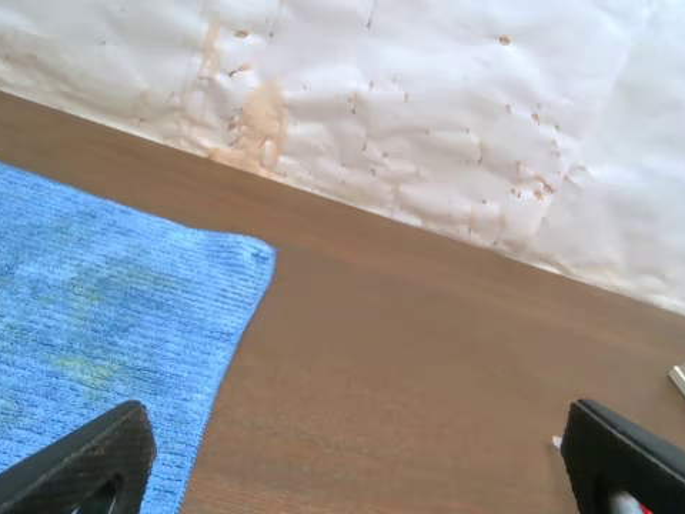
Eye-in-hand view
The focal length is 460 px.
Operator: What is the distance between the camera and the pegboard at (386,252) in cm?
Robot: Not in this picture.
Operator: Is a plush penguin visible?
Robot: No.
Operator: Give the pixel coordinates of a flat blue woven cloth.
Robot: (43,314)
Operator: Does the photo show a stained white wall?
Robot: Yes.
Operator: Give a pixel on the brown wooden bench, and its distance along the optical axis in cm.
Robot: (443,356), 40.6 centimeters
